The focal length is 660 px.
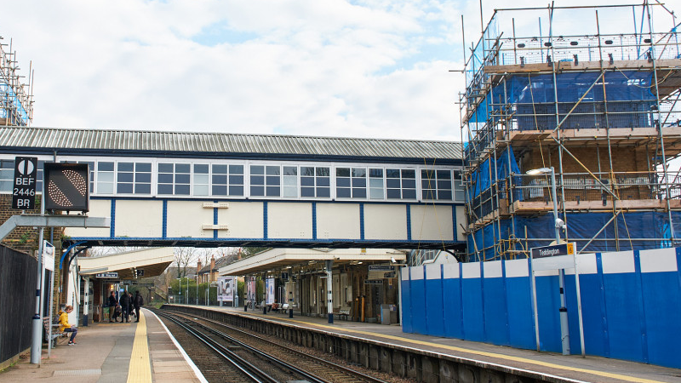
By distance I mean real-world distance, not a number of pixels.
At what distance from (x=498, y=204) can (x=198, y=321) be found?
2878 centimetres

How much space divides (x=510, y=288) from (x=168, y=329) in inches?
800

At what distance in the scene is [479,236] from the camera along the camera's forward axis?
25.9 meters

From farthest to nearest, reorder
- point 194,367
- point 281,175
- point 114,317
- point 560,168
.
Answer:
point 114,317, point 281,175, point 560,168, point 194,367

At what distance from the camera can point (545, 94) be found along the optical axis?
23.5 metres

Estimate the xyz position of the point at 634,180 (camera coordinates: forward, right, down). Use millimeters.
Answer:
(23274, 10310, -403)

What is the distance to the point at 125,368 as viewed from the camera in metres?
13.8

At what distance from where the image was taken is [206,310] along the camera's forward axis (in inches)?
2227

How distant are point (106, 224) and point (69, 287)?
62.3ft

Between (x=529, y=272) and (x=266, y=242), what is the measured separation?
12.5 metres

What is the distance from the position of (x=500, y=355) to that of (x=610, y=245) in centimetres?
1051

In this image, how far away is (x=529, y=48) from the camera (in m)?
23.7

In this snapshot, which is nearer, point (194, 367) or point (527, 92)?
point (194, 367)

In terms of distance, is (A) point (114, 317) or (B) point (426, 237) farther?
(A) point (114, 317)

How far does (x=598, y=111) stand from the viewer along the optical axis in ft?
76.4

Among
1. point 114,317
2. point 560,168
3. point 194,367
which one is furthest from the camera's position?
point 114,317

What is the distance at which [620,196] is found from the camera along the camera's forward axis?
22986 mm

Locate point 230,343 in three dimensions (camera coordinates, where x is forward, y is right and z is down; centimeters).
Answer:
(2504, -419, 578)

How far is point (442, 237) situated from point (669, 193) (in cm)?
846

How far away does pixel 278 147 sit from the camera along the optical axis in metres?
26.9

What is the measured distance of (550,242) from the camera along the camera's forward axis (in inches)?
899

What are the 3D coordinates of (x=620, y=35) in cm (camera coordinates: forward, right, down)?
(2363, 999, -557)

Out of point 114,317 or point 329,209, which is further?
point 114,317
